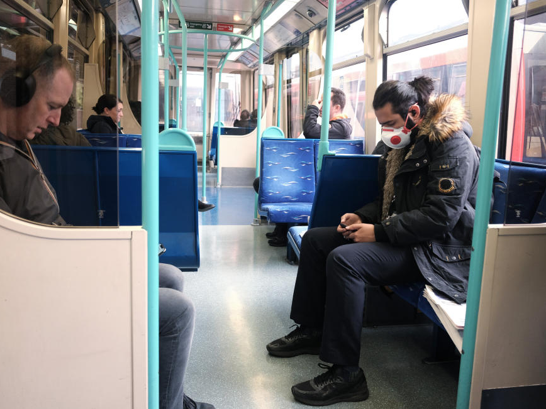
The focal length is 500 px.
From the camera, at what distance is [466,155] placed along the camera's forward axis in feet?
6.53

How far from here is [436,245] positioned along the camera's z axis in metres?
2.04

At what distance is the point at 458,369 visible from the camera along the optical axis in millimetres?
2248

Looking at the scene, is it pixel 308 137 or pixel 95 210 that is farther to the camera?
pixel 308 137

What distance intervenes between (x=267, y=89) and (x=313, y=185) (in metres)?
4.94

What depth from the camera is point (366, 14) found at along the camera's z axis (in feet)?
16.5

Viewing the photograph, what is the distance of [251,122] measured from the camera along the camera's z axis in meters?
9.75

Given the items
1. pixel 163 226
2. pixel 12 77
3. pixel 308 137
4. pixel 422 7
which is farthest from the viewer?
pixel 308 137

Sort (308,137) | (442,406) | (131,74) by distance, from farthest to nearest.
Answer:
(308,137), (442,406), (131,74)

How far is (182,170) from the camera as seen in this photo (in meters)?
2.41

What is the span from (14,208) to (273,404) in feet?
4.18

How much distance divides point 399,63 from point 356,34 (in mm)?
1188

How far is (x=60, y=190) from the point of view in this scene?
1208 mm

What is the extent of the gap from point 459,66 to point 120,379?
11.4 feet

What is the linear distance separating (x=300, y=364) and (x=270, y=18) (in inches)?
270

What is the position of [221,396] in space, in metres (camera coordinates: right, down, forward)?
(-0.21, 0.78, 2.03)

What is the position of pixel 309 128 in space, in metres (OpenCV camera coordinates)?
(0.36, -0.76, 5.01)

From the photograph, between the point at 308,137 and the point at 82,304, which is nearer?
the point at 82,304

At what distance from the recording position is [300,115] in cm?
797

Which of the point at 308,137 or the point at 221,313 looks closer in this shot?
the point at 221,313

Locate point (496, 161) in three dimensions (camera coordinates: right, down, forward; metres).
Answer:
(1.11, -0.22, 2.46)

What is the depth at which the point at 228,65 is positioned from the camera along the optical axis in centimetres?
1276

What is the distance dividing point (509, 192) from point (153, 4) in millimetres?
1108
